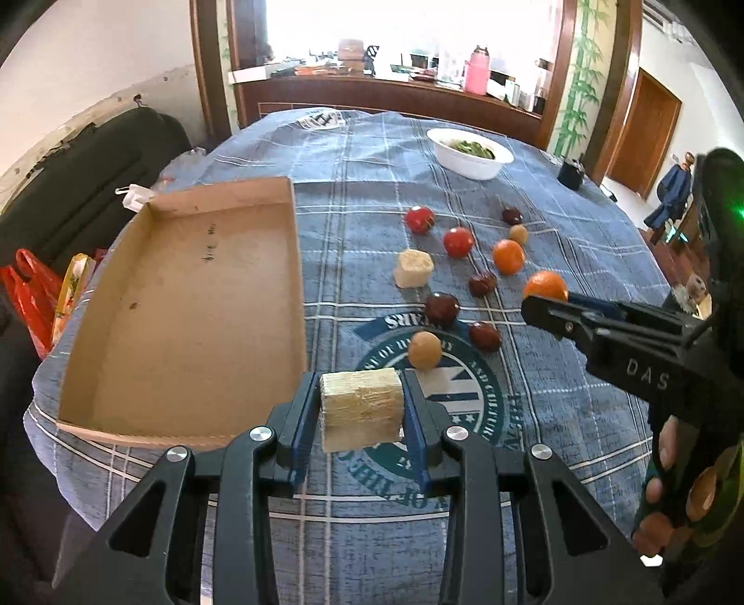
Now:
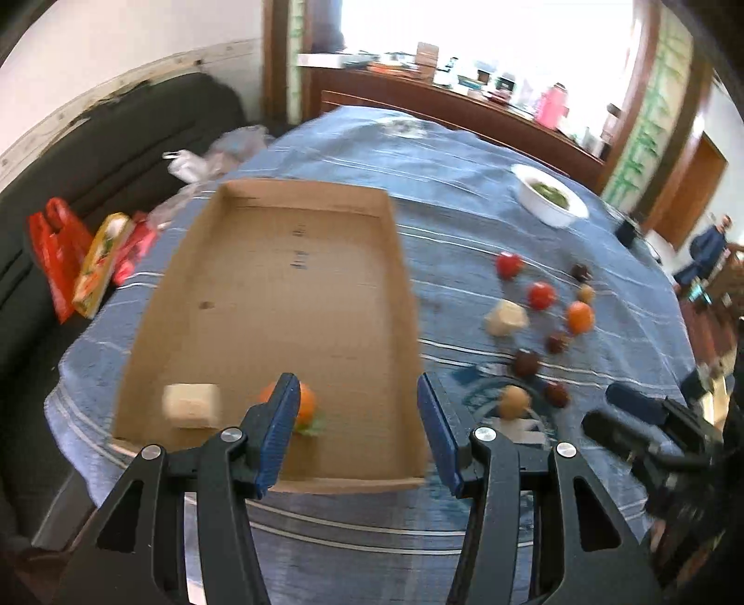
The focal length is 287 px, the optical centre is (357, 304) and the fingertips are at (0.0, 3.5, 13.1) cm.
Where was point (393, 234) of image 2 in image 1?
[292, 214]
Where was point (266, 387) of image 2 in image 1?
[177, 364]
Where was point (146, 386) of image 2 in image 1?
[87, 377]
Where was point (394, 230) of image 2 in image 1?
[294, 211]
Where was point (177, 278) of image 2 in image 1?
[109, 288]
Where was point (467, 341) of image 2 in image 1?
[371, 297]
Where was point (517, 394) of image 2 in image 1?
[430, 340]
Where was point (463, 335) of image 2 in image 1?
[368, 292]
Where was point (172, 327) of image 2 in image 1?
[107, 327]
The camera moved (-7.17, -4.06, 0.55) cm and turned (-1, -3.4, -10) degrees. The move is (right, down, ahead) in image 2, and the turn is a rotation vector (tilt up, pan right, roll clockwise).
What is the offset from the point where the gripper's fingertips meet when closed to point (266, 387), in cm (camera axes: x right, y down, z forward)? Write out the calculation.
Match in image 1: (177, 364)
Lens distortion: too large to triangulate
Estimated depth ≈ 19.6 cm
Right of the camera ≈ -6.7 cm
Down from the camera ≈ 6.0 cm
Offset = (right, down, depth) - fingertips = (-6.7, 6.0, 19.6) - (0.0, 3.5, 13.1) = (-6.7, 2.5, 6.5) cm
If I closed now, would that point be between the fingertips? no
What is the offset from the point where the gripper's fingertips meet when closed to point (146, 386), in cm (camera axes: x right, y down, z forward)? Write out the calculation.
Match in image 1: (87, 377)
Lens distortion: too large to triangulate
Estimated depth ≈ 16.6 cm
Right of the camera ≈ -15.9 cm
Down from the camera ≈ 6.1 cm
Offset = (right, down, depth) - fingertips = (-15.9, 6.1, 16.6) - (0.0, 3.5, 13.1) = (-15.9, 2.6, 3.5) cm
If I closed now, would that point be between the fingertips? no
